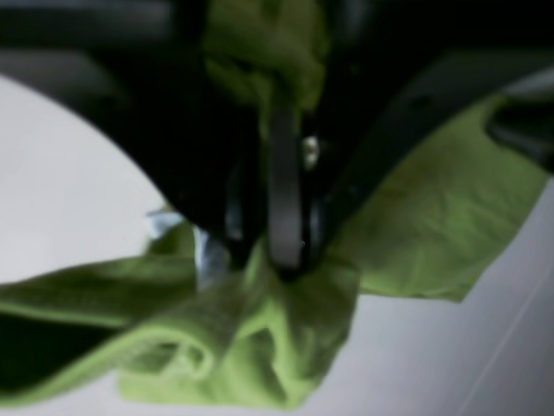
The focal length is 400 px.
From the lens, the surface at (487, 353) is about 0.43 meters away.
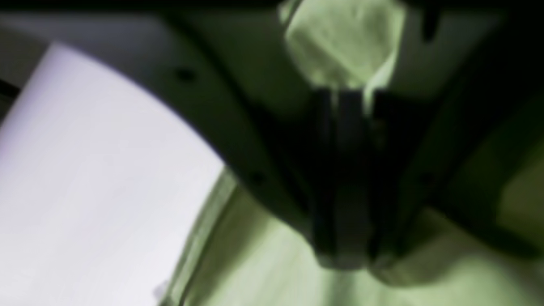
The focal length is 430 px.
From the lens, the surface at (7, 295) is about 0.35 meters away.
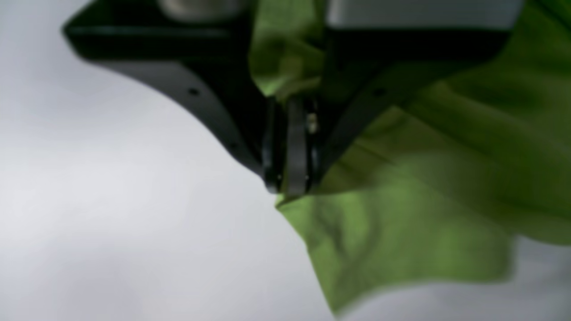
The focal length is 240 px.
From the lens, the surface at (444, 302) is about 0.16 meters away.
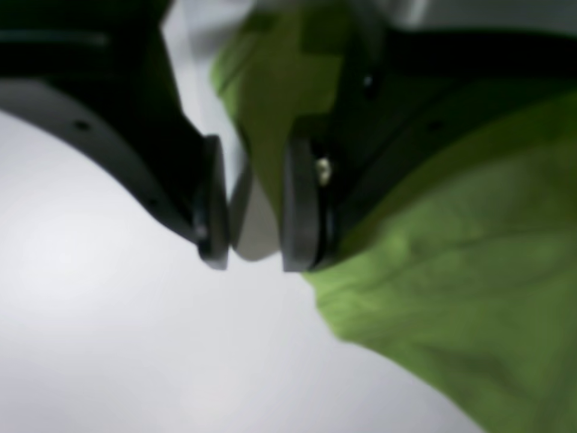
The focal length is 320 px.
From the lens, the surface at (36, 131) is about 0.11 meters away.
